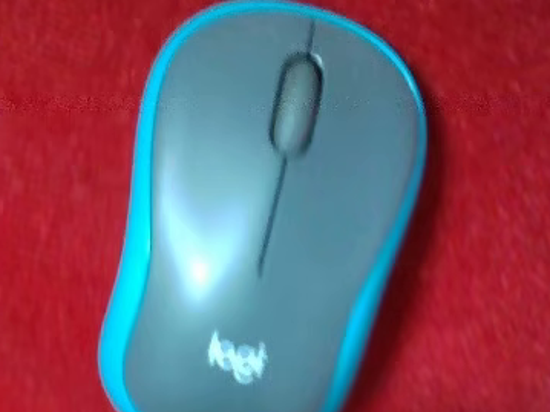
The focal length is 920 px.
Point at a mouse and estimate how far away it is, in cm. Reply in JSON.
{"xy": [282, 134], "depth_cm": 17.9}
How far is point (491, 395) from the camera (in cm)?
22.3
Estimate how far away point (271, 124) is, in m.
0.18
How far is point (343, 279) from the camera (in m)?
0.18
